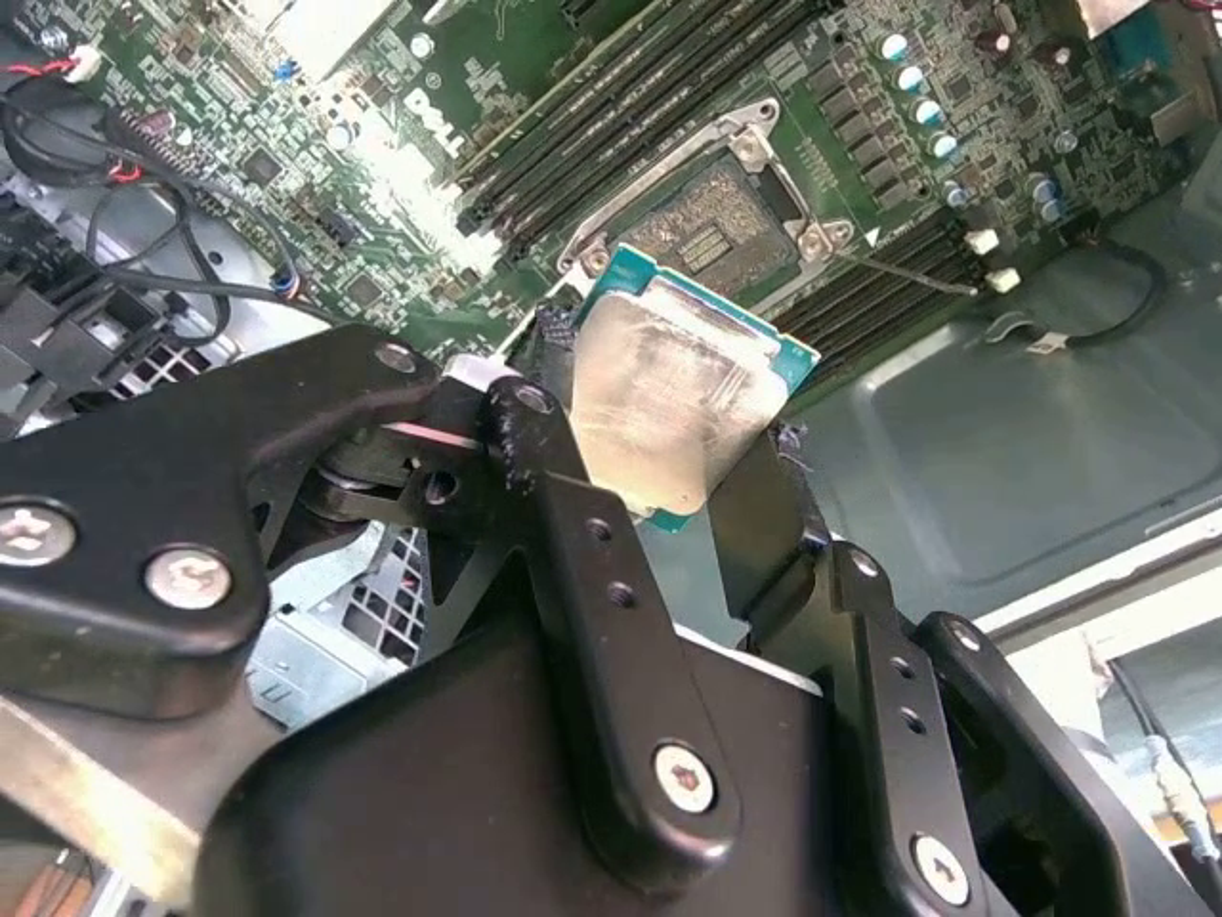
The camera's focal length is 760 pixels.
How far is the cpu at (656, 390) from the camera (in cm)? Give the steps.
True size ≈ 4.0 cm
Edge pixels: (575, 344), (749, 444)
Size in pixels = √((749 − 575)² + (444 − 344)²) = 201 px
Distance from the camera = focal length × true size / size in pixels = 760 × 4.0 / 201 = 15.1 cm
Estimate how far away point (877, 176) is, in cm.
28.1
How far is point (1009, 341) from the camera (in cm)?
29.7
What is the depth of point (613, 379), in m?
0.14
